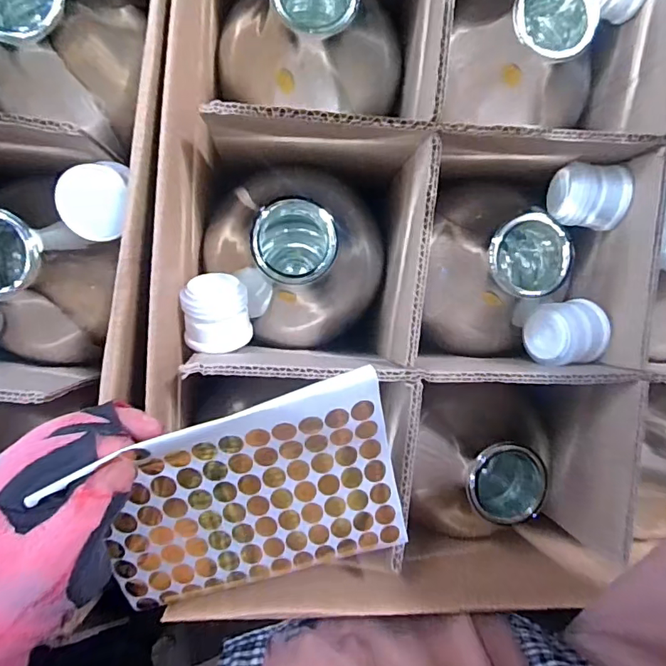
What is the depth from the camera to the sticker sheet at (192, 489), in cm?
25.8
